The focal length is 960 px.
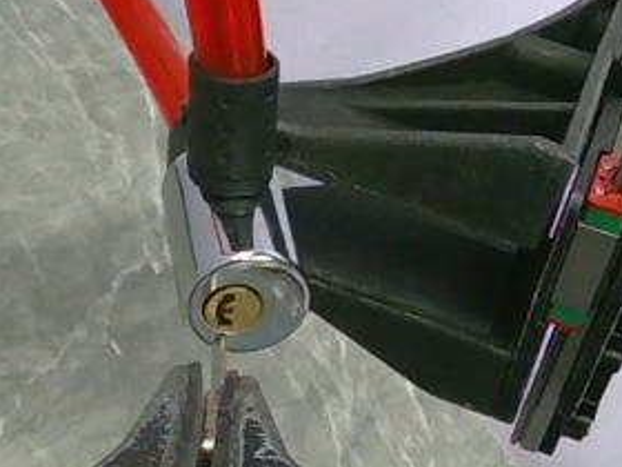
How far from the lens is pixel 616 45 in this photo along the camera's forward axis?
20.9 cm

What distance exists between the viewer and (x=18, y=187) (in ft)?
1.644

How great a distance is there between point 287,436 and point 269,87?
0.369 m

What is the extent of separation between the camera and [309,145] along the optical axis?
0.639ft

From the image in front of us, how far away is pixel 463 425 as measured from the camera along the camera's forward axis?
2.091ft

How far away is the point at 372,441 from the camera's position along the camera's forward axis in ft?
1.835

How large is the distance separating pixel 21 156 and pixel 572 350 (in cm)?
39.1

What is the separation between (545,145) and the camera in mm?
179

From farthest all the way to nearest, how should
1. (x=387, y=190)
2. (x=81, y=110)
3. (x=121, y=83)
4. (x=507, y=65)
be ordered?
(x=121, y=83) > (x=81, y=110) > (x=507, y=65) > (x=387, y=190)

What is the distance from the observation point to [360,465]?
536 mm

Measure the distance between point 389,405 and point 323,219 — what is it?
1.295 ft

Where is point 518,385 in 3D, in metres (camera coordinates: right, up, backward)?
(0.044, -0.032, -0.205)

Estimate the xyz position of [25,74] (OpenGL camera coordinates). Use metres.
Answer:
(-0.172, 0.095, -0.573)

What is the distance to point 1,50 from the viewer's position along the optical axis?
57.3 cm

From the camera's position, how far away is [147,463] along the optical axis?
100 mm

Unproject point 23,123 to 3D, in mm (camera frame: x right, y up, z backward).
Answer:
(-164, 62, -540)

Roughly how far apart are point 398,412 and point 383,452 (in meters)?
0.043

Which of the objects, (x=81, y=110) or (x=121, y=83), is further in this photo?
(x=121, y=83)

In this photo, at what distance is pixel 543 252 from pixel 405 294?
0.031m

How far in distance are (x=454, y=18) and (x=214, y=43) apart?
557mm

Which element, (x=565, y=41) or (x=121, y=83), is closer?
(x=565, y=41)

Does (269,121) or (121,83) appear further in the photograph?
(121,83)

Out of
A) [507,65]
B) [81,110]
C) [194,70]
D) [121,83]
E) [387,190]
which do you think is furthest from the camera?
[121,83]
